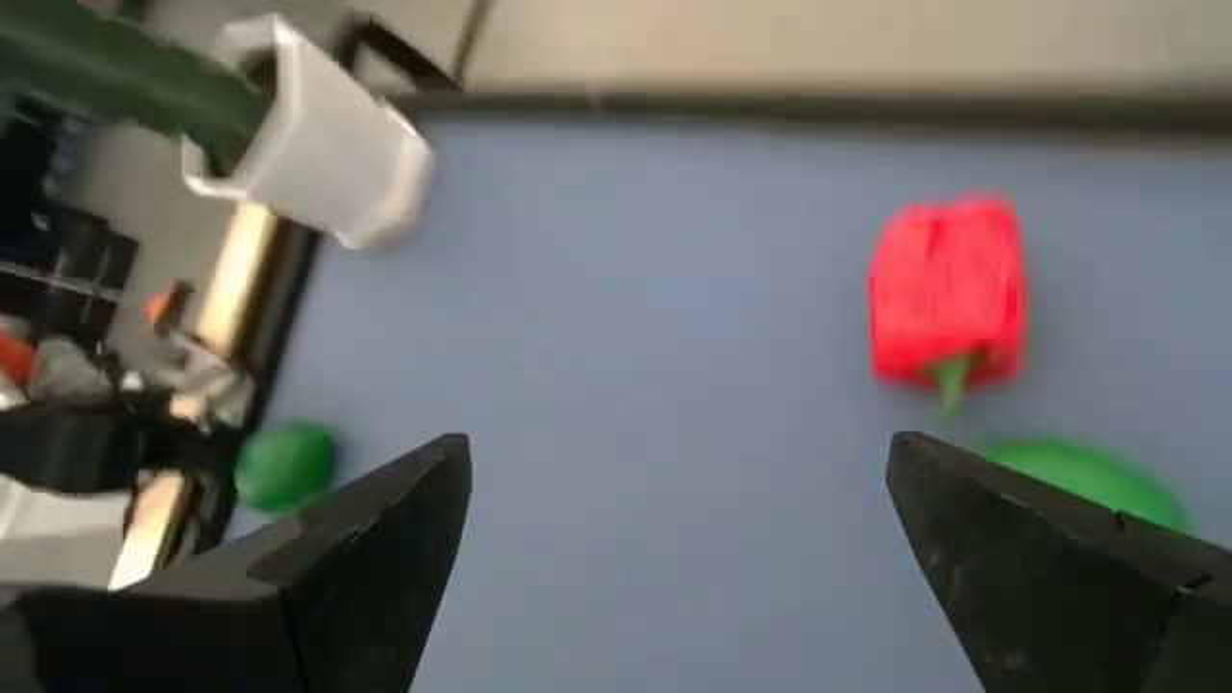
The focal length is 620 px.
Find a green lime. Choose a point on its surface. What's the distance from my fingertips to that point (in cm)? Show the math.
Where the fingertips would meet: at (679, 456), depth ≈ 10.9 cm
Green lime: at (283, 468), depth ≈ 49.0 cm
Forward = object depth - fingertip depth = 49.0 - 10.9 = 38.1 cm
Right of the fingertips ≈ -27.6 cm
Down from the fingertips ≈ 7.5 cm
Straight-line distance = sqrt(forward^2 + right^2 + down^2) = sqrt(38.1^2 + (-27.6)^2 + 7.5^2) = 47.6 cm
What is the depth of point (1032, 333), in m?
0.290
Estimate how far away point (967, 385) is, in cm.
29.5
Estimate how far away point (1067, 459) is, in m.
0.229
